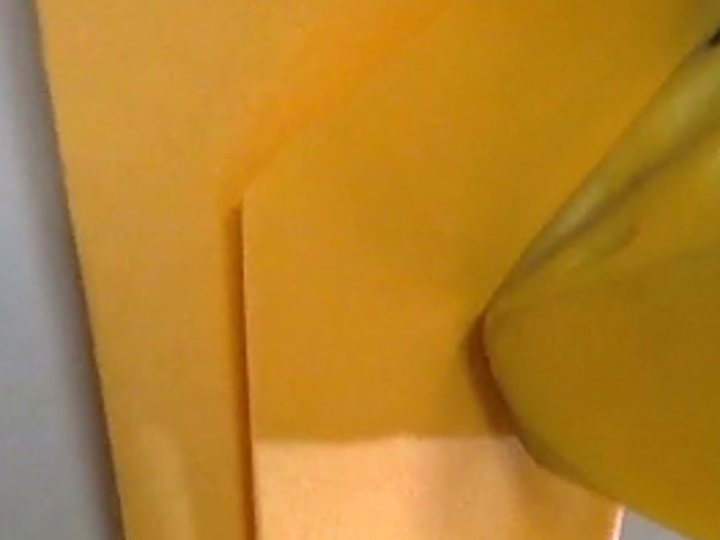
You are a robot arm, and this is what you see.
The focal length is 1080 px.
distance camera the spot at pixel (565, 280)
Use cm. around 7.4 centimetres
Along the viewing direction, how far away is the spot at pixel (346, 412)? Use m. around 0.078 metres
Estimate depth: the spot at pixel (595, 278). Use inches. around 2.8 inches
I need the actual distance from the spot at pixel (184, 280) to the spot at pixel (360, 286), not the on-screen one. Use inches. around 0.5 inches
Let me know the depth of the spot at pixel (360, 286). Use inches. around 3.1 inches
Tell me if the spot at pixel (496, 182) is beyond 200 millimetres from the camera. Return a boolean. false
